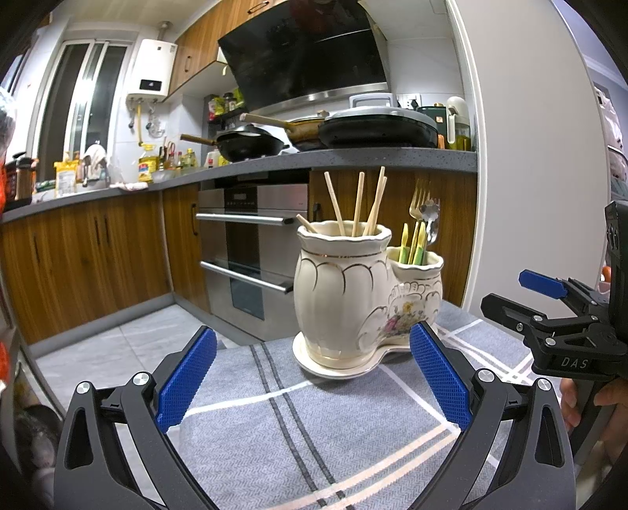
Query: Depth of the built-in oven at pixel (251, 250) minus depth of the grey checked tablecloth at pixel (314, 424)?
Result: 656 millimetres.
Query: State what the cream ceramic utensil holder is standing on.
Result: A grey checked tablecloth
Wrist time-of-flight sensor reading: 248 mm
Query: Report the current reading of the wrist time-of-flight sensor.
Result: 248 mm
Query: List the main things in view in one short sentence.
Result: A ceramic utensil holder with chopsticks and forks, a checked cloth, pans on a counter, an oven, wooden cabinets and a range hood are in view.
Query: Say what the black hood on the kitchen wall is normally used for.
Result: Drawing away cooking smoke and steam
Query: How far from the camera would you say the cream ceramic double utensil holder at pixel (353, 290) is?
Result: 190 millimetres.
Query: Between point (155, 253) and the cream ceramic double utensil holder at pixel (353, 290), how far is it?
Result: 1435 millimetres.
